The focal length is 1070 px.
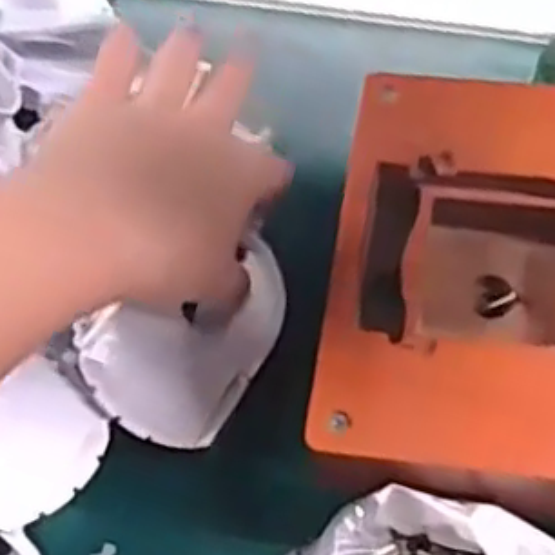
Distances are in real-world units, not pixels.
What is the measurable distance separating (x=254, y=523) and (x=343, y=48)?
0.227 metres

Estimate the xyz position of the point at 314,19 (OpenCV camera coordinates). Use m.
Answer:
(0.018, -0.121, 0.501)

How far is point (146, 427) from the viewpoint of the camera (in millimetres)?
399

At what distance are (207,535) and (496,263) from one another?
147mm

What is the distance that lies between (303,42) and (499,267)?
0.534 feet

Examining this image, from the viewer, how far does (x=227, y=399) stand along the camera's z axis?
1.349 feet

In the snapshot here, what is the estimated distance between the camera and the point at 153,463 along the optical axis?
0.407 m

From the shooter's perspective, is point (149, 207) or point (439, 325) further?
point (439, 325)

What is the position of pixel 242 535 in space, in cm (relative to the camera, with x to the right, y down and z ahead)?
(-1.3, 9.5, 39.6)

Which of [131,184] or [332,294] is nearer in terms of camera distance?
[131,184]

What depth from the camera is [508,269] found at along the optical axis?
39.5 centimetres

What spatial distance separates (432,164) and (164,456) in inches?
5.84

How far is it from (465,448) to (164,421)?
4.74 inches

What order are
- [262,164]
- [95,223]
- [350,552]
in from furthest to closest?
[262,164] > [350,552] > [95,223]

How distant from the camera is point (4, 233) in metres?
0.295

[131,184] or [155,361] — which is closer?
[131,184]

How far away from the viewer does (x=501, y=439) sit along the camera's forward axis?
33.7 cm

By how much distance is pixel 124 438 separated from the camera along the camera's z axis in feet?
1.331

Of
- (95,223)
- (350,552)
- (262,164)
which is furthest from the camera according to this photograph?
(262,164)

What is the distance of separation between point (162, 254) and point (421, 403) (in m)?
0.095

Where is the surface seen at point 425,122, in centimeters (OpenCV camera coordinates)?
(5.4, -5.7, 38.9)

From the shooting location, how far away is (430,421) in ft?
1.114

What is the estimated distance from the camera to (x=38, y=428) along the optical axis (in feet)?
1.253
